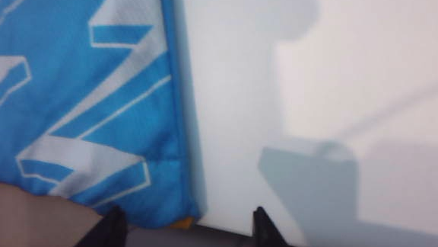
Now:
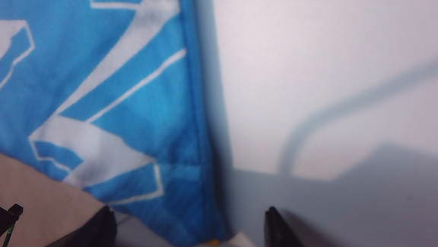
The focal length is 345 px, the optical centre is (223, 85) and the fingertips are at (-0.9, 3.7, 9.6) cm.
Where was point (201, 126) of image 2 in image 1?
[181, 130]
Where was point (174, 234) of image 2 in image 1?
[157, 217]
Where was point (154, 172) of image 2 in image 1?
[143, 168]
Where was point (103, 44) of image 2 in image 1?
[99, 74]
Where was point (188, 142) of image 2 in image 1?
[171, 142]
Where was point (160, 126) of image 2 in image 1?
[149, 131]
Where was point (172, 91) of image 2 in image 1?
[160, 104]
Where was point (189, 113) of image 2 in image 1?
[172, 121]
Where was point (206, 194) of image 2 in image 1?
[184, 181]
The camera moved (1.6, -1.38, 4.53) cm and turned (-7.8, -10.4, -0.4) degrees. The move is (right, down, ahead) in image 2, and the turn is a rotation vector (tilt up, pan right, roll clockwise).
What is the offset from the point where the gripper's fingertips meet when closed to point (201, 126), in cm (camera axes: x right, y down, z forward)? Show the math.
Same point in image 1: (181, 130)
Lens distortion: small
With the camera's turn undone = (181, 130) rotated by (7.8, 10.4, 0.4) degrees = (244, 82)
Disparity in y = 82 - 126 = -44 px
Pixels from centre = 82 - 85 = -3 px
Depth = (focal length * move down - pixels from centre * move ahead) / disparity = (345 * (-1.38) - (-3) * 4.53) / (-44) = (-476.1 - (-13.59)) / (-44) = -462.51 / (-44) = 10.5 cm
Right of the camera = (x - centre x) * depth / focal length = (201 - 223) * 10.5 / 345 = -0.7 cm
Down from the camera = (y - centre y) * depth / focal length = (126 - 85) * 10.5 / 345 = 1.2 cm
From the fingertips = (right, down, depth) - fingertips = (-0.7, 1.2, 10.5) - (-0.9, 3.7, 9.6) = (0.2, -2.5, 0.9) cm
Between the fingers? no
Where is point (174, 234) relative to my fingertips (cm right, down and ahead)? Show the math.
Same point in image 1: (157, 217)
Lens distortion: small
With the camera's turn undone = (157, 217) rotated by (7.8, 10.4, 0.4) degrees = (221, 163)
Disparity in y = 163 - 234 = -71 px
Pixels from centre = 163 - 85 = 78 px
Depth = (focal length * move down - pixels from centre * move ahead) / disparity = (345 * (-1.38) - 78 * 4.53) / (-71) = (-476.1 - 353.34) / (-71) = -829.44 / (-71) = 11.7 cm
Right of the camera = (x - centre x) * depth / focal length = (174 - 223) * 11.7 / 345 = -1.7 cm
Down from the camera = (y - centre y) * depth / focal length = (234 - 85) * 11.7 / 345 = 5.1 cm
From the fingertips = (right, down, depth) - fingertips = (-1.7, 5.1, 11.7) - (-0.9, 3.7, 9.6) = (-0.8, 1.4, 2.1) cm
Between the fingers? no
